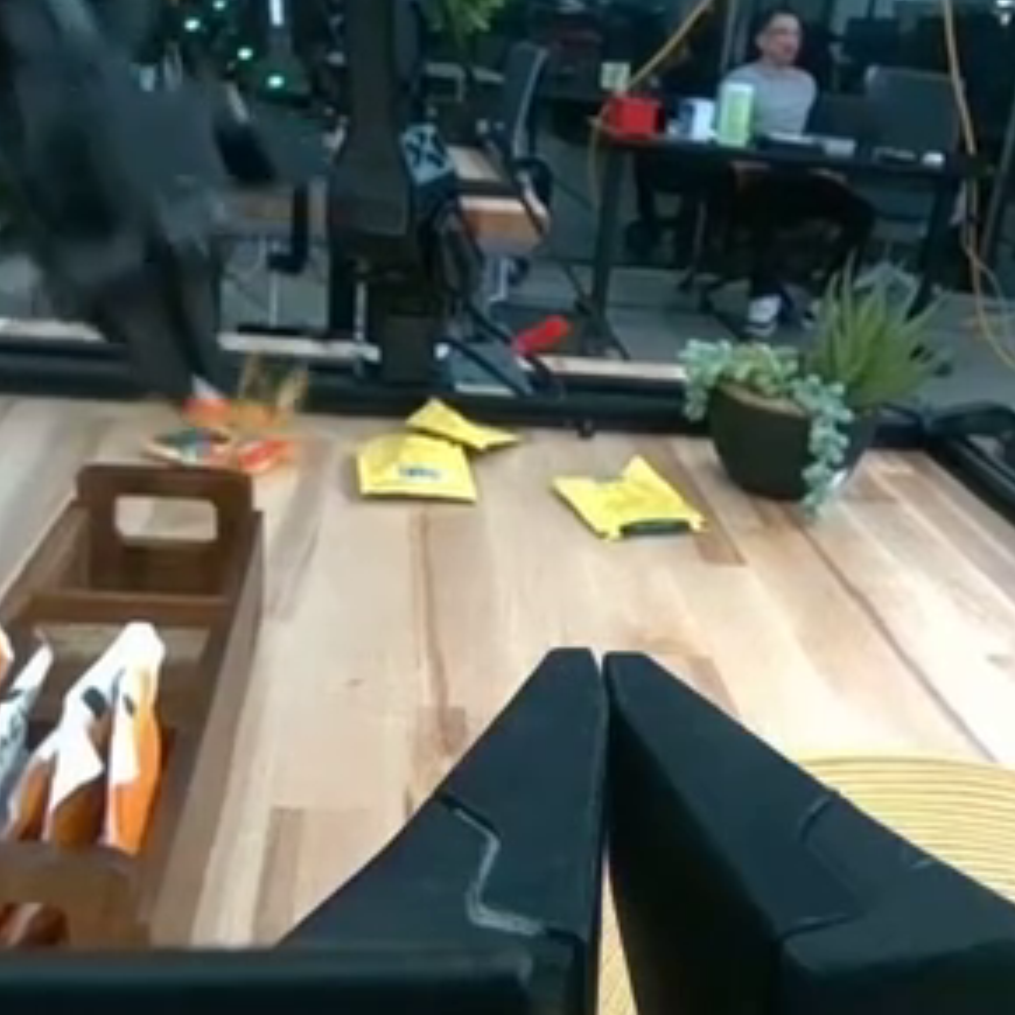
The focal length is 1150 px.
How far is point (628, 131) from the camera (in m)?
4.186
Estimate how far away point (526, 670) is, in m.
0.473
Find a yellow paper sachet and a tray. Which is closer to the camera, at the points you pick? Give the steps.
Yellow paper sachet: at (414, 467), depth ≈ 65.3 cm
Tray: at (64, 596), depth ≈ 39.2 cm
Comparison: 39.2 < 65.3
Closer to the camera: tray
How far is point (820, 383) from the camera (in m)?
0.652
